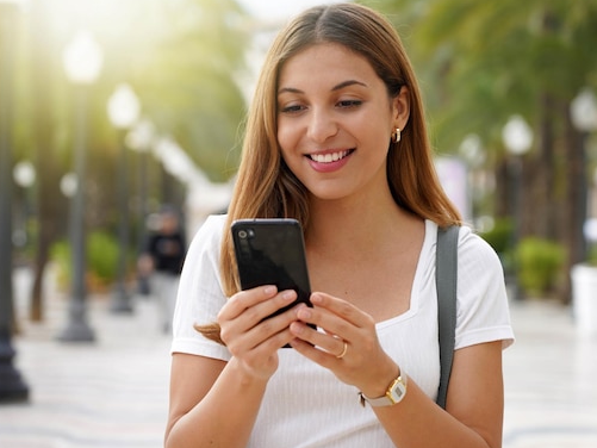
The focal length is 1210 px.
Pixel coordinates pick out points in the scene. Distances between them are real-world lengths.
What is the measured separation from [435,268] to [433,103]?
29.2 m

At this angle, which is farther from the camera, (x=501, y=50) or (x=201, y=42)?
(x=201, y=42)

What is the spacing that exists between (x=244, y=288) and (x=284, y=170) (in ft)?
1.30

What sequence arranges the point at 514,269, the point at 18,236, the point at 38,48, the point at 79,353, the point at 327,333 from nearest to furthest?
the point at 327,333 < the point at 79,353 < the point at 38,48 < the point at 514,269 < the point at 18,236

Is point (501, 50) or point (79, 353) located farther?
point (501, 50)

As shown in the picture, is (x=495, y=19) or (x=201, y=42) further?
(x=201, y=42)

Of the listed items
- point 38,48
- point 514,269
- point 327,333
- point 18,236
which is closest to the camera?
point 327,333

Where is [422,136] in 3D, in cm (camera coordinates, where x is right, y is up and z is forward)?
(25, 18, 246)

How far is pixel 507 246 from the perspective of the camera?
31.0 meters

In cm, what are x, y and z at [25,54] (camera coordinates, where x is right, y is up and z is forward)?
(-491, 306, 2195)

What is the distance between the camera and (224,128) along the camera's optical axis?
102 feet

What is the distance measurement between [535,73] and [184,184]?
41897 millimetres

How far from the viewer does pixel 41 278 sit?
17.9 metres

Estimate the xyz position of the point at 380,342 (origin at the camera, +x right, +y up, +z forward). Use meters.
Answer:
(0.15, -0.21, 2.20)

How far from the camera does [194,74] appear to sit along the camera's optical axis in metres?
28.6

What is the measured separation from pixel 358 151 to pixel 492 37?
1701 centimetres

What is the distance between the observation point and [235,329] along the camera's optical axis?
6.52 feet

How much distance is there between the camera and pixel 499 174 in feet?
108

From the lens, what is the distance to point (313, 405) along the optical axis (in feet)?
7.25

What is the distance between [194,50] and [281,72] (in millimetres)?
27088

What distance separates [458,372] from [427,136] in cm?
51

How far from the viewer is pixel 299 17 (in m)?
2.30

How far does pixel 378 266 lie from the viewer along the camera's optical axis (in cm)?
233
